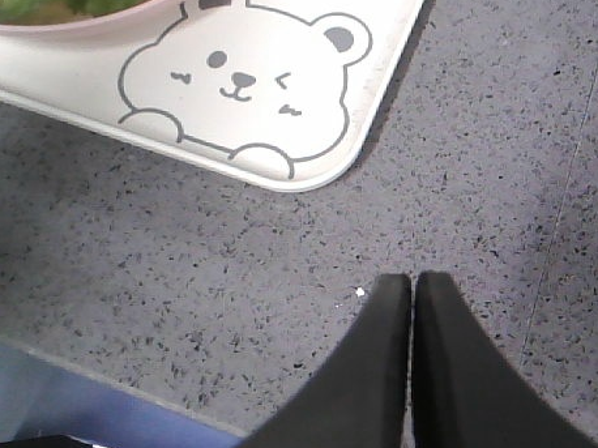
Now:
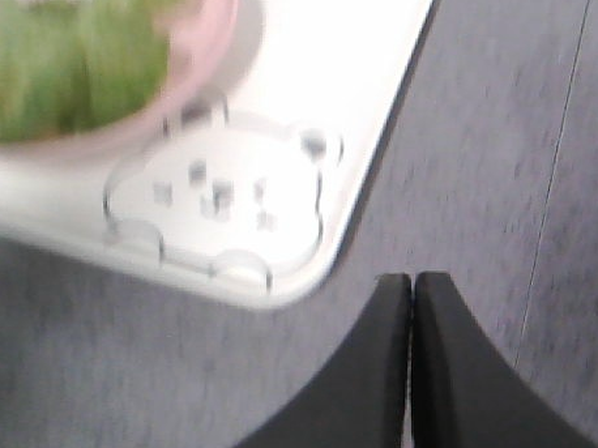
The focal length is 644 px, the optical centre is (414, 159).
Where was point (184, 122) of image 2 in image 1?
[203, 7]
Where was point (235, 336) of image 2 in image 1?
[256, 222]
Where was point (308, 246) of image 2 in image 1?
[333, 140]
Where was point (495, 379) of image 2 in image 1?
on the gripper
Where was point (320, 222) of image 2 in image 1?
[346, 117]
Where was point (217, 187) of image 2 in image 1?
[237, 79]
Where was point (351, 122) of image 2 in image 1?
[382, 12]
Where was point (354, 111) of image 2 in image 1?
[385, 2]
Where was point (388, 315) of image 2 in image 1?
on the gripper
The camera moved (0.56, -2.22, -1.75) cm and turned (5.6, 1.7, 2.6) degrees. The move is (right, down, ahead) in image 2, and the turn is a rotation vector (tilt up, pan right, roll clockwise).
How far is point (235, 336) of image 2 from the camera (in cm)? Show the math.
Same point in image 1: (256, 222)
Lens distortion: small
Without the rotation = (256, 222) rotated by (-5.6, -1.7, -2.6) degrees = (238, 295)
Disparity in y = 295 - 336 = -41 px
Pixels from centre = 295 - 159 = 136 px
Depth = (focal length · move down - pixels from centre · move ahead) / disparity = (644 · (-2.22) - 136 · (-1.75)) / (-41) = (-1429.68 - (-238)) / (-41) = -1191.68 / (-41) = 29.1 cm
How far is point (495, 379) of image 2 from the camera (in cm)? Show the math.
Same point in image 1: it moves with the camera, so can't triangulate
Estimated depth ≈ 8.1 cm
